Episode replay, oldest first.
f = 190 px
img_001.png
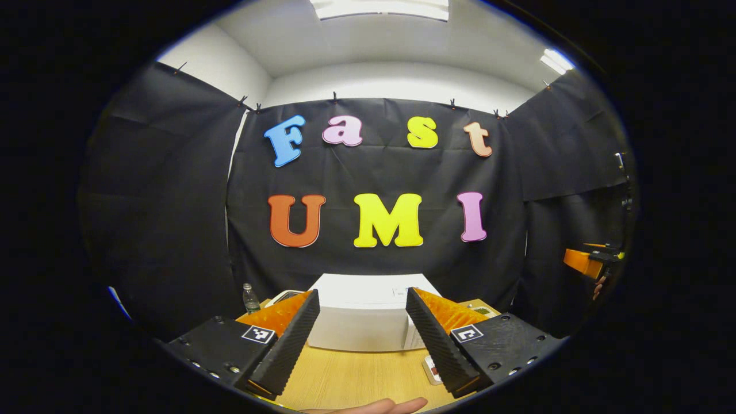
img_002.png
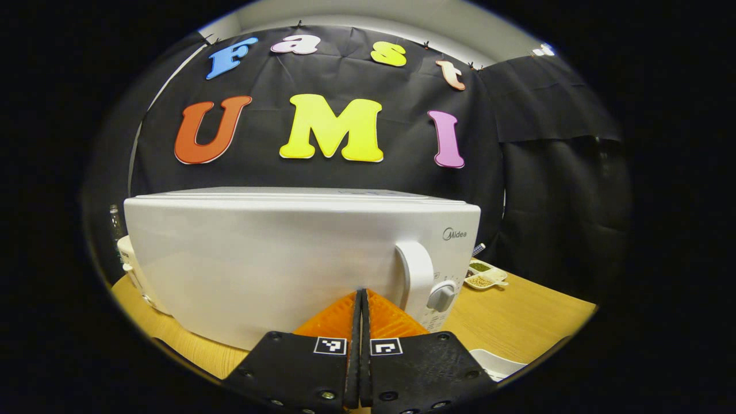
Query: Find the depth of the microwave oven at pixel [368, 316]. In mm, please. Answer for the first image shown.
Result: Close to 398 mm.
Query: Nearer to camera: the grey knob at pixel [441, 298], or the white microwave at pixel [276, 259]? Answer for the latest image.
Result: Looks like the white microwave.
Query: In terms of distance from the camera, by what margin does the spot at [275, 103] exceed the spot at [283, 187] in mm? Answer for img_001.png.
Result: Just about 145 mm.
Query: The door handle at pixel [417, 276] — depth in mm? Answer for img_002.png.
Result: I'd say 118 mm.
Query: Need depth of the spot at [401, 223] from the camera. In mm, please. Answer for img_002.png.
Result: Somewhere near 136 mm.
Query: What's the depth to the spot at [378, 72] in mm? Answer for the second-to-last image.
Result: Approximately 1088 mm.
